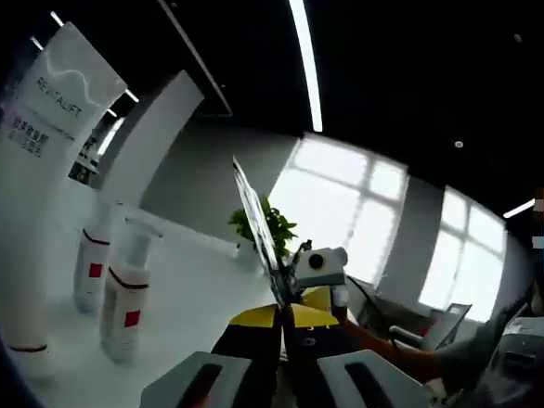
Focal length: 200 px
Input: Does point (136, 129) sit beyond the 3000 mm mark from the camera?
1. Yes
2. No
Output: 2. No
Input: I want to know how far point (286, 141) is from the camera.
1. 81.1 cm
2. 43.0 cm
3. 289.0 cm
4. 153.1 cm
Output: 3. 289.0 cm
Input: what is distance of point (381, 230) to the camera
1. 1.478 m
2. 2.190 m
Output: 2. 2.190 m
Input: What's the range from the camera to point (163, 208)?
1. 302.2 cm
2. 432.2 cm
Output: 1. 302.2 cm
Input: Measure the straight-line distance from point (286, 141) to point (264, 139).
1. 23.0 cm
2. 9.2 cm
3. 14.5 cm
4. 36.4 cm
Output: 4. 36.4 cm
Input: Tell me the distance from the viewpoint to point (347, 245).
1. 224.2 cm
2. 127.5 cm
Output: 1. 224.2 cm
